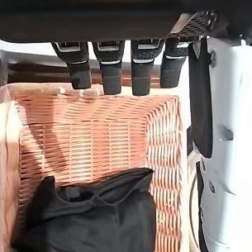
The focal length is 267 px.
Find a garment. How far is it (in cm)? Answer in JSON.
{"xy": [89, 248], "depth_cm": 29.8}
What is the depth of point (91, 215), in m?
0.316
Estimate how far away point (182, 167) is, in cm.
37.2
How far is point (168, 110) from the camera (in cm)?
38.4
